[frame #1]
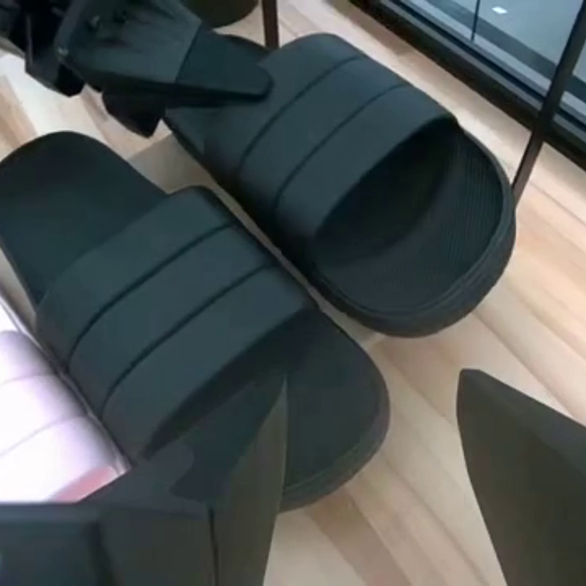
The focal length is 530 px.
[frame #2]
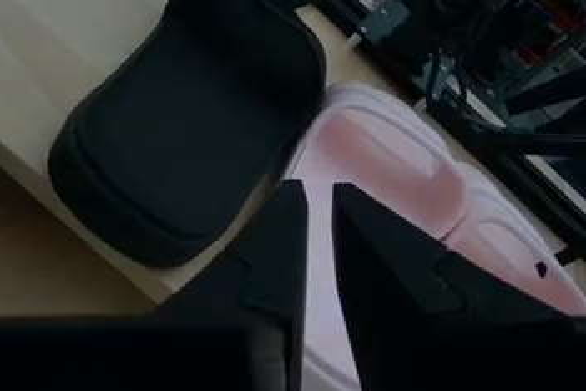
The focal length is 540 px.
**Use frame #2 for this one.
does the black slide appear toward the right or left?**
left

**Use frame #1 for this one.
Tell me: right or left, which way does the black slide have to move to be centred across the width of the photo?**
left

